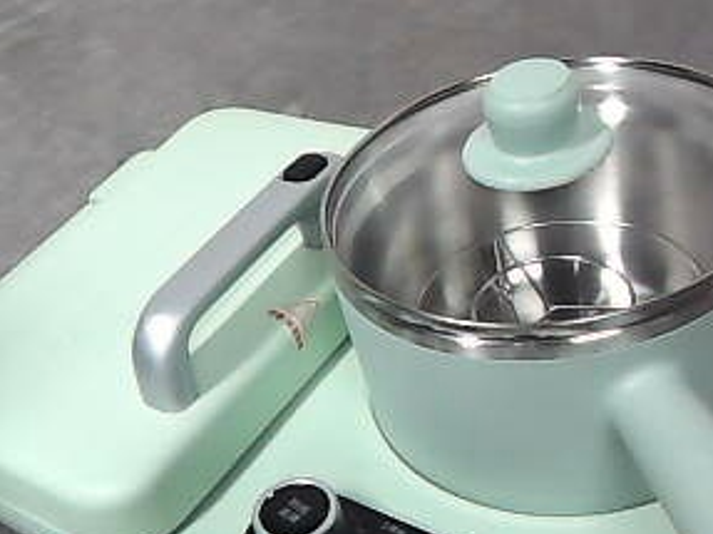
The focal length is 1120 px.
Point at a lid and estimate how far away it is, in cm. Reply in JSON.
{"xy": [552, 209], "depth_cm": 41.1}
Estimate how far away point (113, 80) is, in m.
0.889
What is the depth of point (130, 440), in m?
0.450
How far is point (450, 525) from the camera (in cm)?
41.6
